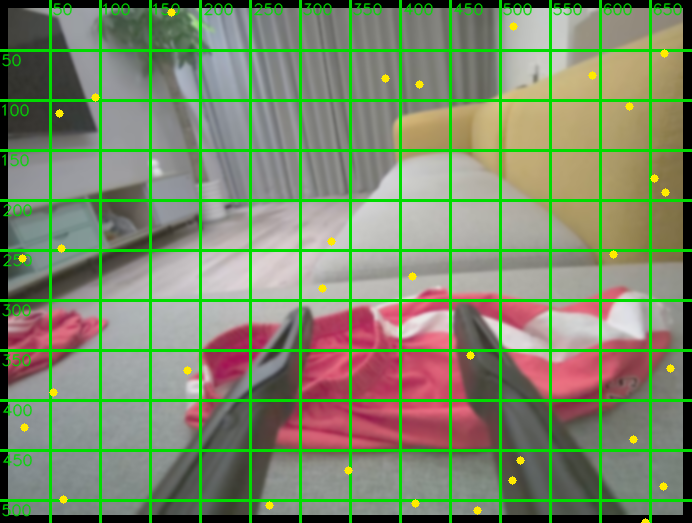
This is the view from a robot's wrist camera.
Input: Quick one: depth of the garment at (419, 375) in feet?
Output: In camera coordinates, the garment at (419, 375) has a depth of 0.8 ft.
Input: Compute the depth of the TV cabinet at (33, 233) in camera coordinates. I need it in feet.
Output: The estimated depth of the TV cabinet at (33, 233) from the camera is 6.3 ft.
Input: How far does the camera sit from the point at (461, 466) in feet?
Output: In this image, the depth of the point at (461, 466) is roughly 0.6 ft.
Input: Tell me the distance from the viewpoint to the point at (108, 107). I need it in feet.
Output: The depth of the point at (108, 107) is 9.2 ft.
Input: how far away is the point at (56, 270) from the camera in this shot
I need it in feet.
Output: The point at (56, 270) lies at roughly 6.6 ft from the camera.
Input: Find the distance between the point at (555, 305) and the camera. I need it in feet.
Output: The depth of the point at (555, 305) is 1.1 ft.
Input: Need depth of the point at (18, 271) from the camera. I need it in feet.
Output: The scene depth at the point at (18, 271) is 6.3 ft.
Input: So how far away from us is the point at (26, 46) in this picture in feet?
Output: The range from the camera to the point at (26, 46) is 7.2 ft.
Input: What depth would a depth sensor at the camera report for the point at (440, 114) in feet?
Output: The point at (440, 114) lies at roughly 8.9 ft from the camera.
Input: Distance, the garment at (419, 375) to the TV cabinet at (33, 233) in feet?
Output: A string stretched from the garment at (419, 375) to the TV cabinet at (33, 233) would measure 7.8 ft.
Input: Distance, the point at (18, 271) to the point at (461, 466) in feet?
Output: Measured in 3D, the distance from the point at (18, 271) to the point at (461, 466) is 8.2 ft.
